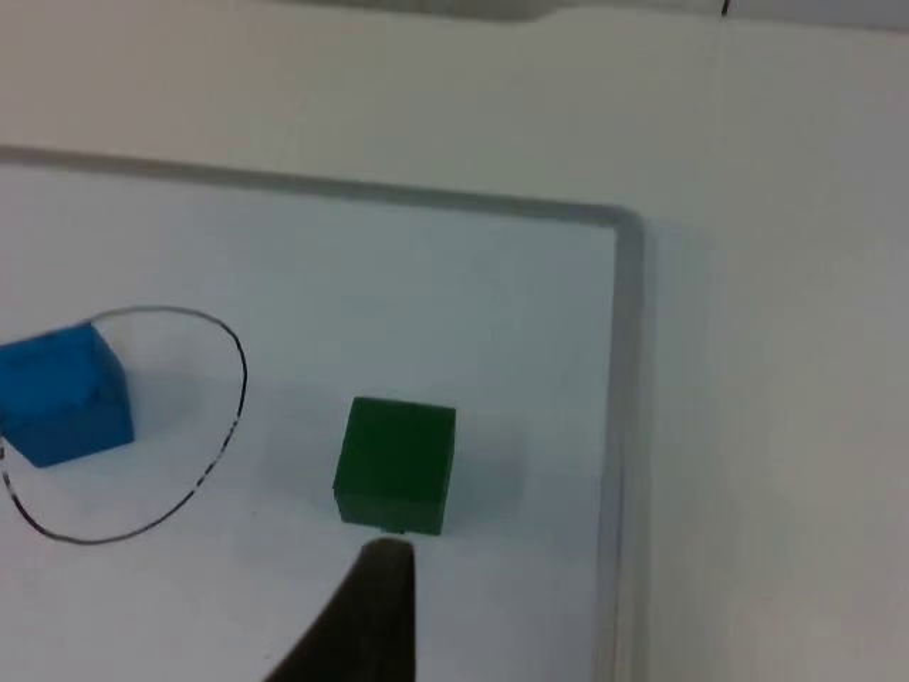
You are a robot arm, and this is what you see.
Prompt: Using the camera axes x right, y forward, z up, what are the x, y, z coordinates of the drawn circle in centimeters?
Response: (-11.8, 47.1, 0.6)

